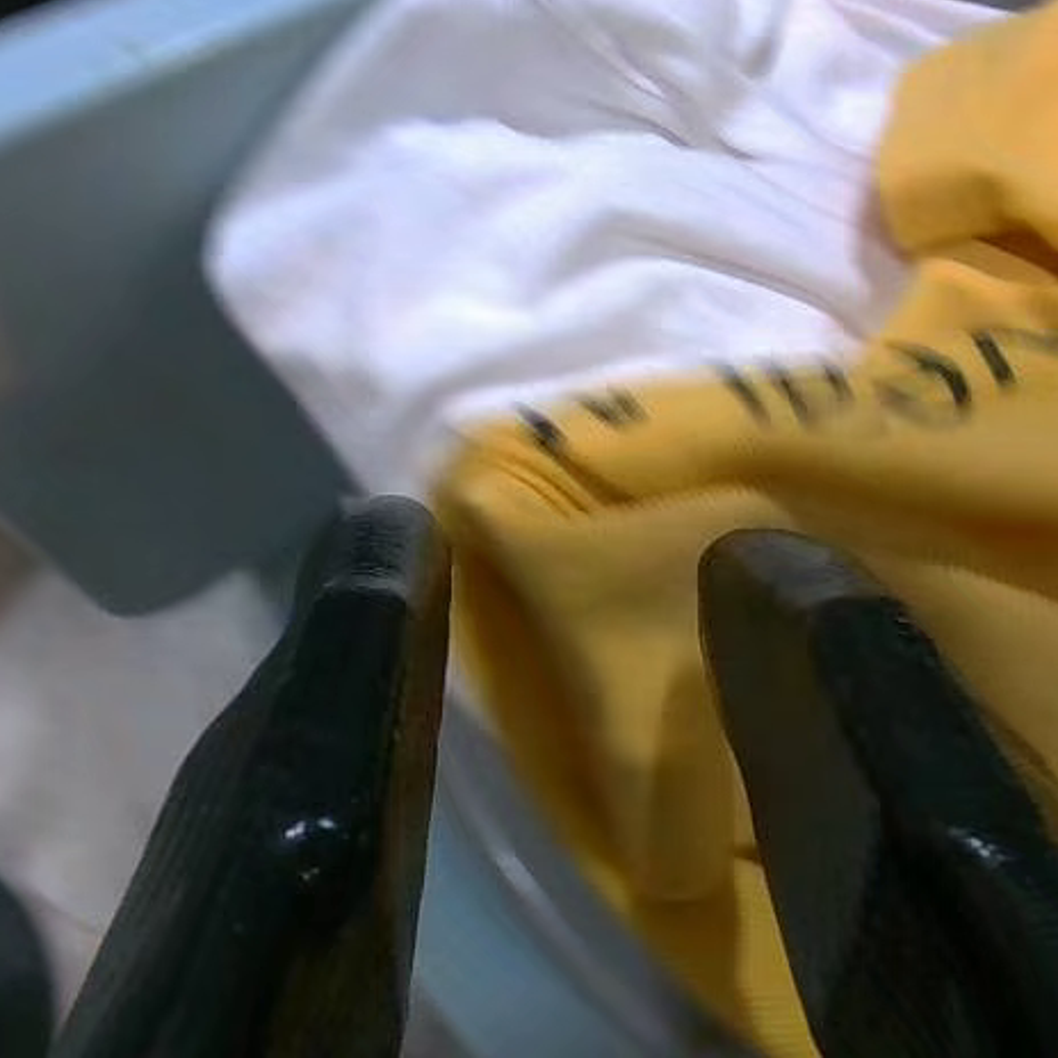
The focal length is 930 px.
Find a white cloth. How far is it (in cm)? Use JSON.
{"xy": [557, 178], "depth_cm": 20.9}
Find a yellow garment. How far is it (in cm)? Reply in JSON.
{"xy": [1029, 158], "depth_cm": 19.5}
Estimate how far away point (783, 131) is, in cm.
22.8
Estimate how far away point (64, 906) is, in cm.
76.5
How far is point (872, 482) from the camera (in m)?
0.120
